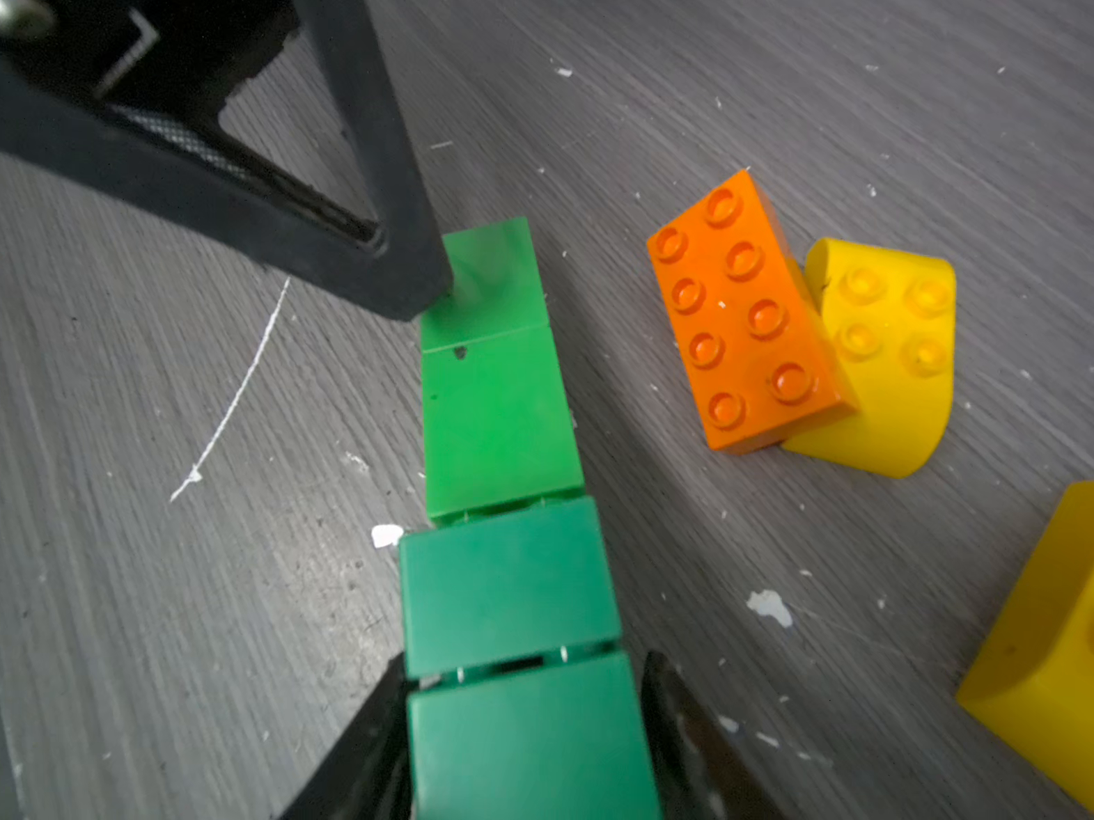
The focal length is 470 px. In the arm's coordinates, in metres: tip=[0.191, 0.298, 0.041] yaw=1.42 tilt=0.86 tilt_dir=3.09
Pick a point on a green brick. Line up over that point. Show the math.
Green brick: pixel (499, 441)
Spot straight below the gripper: (540, 673)
Error right in the image ≈ -0.006 m
Error up in the image ≈ 0.042 m
Image right, in the arm's axes = (cos(yaw), sin(yaw)) = (cos(1.42), sin(1.42)) = (0.150, 0.989)
Image up, in the arm's axes = (-sin(yaw), cos(yaw)) = (-0.989, 0.150)
Move = error right × image right + error up × image up = -0.006 × (0.150, 0.989) + 0.042 × (-0.989, 0.150) = (-0.042, 0.000) m
Goal = tip + move = (0.191, 0.298) + (-0.042, 0.000) = (0.149, 0.298) m
Distance to move = √((-0.042)² + 0.000²) = 0.042 m
Lined up before the move (within 0.02 m)? 0.042 ≥ 0.02, so no
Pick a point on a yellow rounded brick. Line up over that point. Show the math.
Yellow rounded brick: pixel (884, 296)
Spot straight below the gripper: (540, 673)
Error right in the image ≈ 0.090 m
Error up in the image ≈ 0.084 m
Image right, in the arm's axes = (cos(yaw), sin(yaw)) = (cos(1.42), sin(1.42)) = (0.150, 0.989)
Image up, in the arm's axes = (-sin(yaw), cos(yaw)) = (-0.989, 0.150)
Move = error right × image right + error up × image up = 0.090 × (0.150, 0.989) + 0.084 × (-0.989, 0.150) = (-0.070, 0.102) m
Goal = tip + move = (0.191, 0.298) + (-0.070, 0.102) = (0.121, 0.400) m
Distance to move = √((-0.070)² + 0.102²) = 0.124 m
Lined up before the move (within 0.02 m)? 0.124 ≥ 0.02, so no
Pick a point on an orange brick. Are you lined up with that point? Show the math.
Orange brick: pixel (754, 348)
Spot straight below the gripper: (540, 673)
Error right in the image ≈ 0.052 m
Error up in the image ≈ 0.068 m
Image right, in the arm's axes = (cos(yaw), sin(yaw)) = (cos(1.42), sin(1.42)) = (0.150, 0.989)
Image up, in the arm's axes = (-sin(yaw), cos(yaw)) = (-0.989, 0.150)
Move = error right × image right + error up × image up = 0.052 × (0.150, 0.989) + 0.068 × (-0.989, 0.150) = (-0.059, 0.062) m
Goal = tip + move = (0.191, 0.298) + (-0.059, 0.062) = (0.132, 0.360) m
Distance to move = √((-0.059)² + 0.062²) = 0.086 m
Lined up (within 0.02 m)? 0.086 ≥ 0.02, so no
